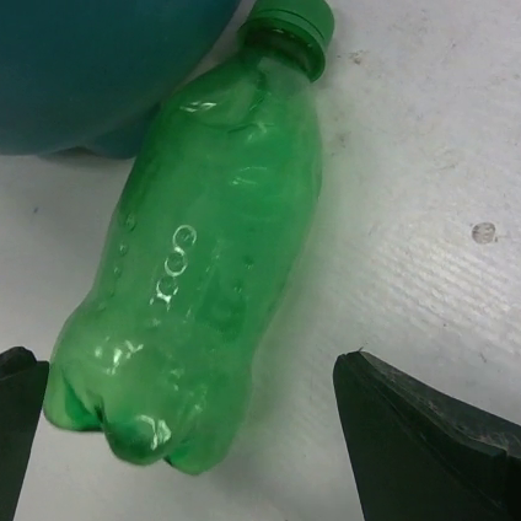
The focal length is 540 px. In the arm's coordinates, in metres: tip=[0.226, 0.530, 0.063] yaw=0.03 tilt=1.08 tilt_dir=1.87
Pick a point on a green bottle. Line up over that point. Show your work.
Green bottle: pixel (165, 328)
Going straight down, the gripper lands at: (188, 359)
Offset right in the picture: about -0.003 m
Offset up in the picture: about 0.008 m
Picture right, in the arm's axes = (cos(yaw), sin(yaw)) = (cos(0.03), sin(0.03)) = (1.000, 0.030)
Picture up, in the arm's axes = (-sin(yaw), cos(yaw)) = (-0.030, 1.000)
Move = offset right * picture right + offset up * picture up = -0.003 * (1.000, 0.030) + 0.008 * (-0.030, 1.000) = (-0.003, 0.008) m
Target = tip + move = (0.226, 0.530) + (-0.003, 0.008) = (0.223, 0.538) m
Length of the move = sqrt((-0.003)^2 + 0.008^2) = 0.009 m
Lined up to begin with (within 0.02 m)? 0.009 < 0.02, so yes
